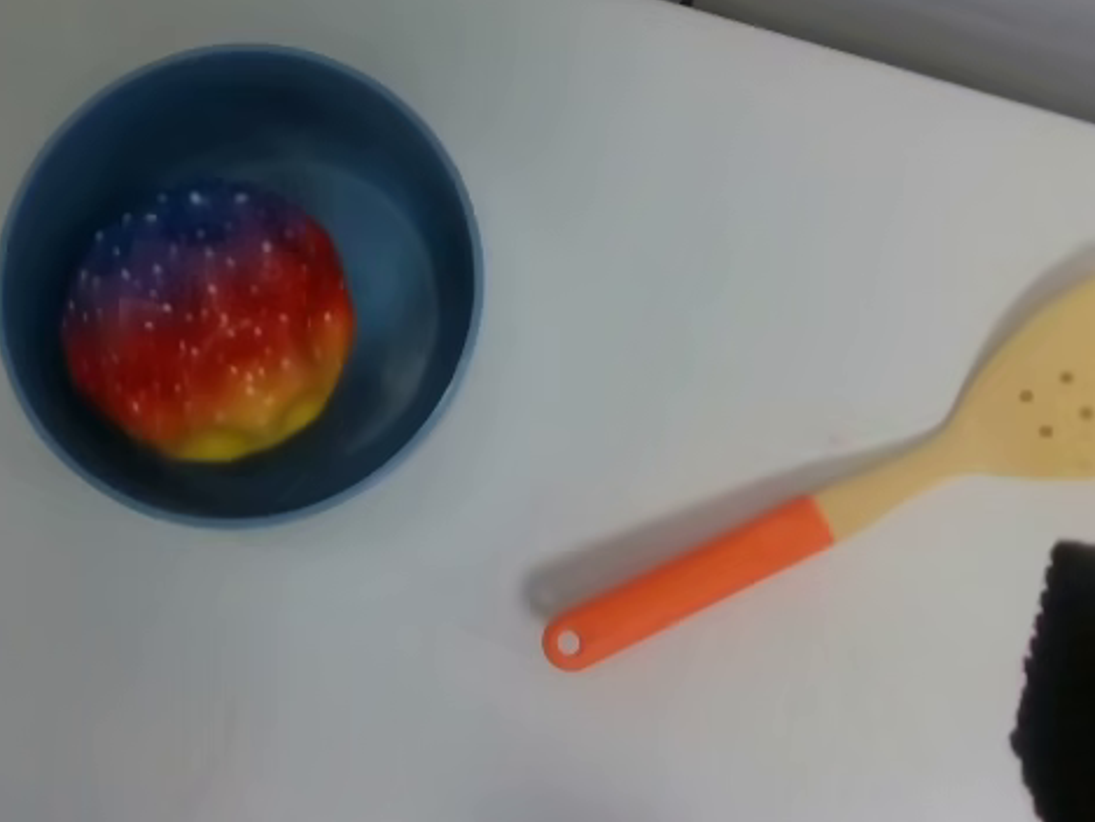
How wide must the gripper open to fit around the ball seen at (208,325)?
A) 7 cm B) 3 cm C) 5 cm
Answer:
A
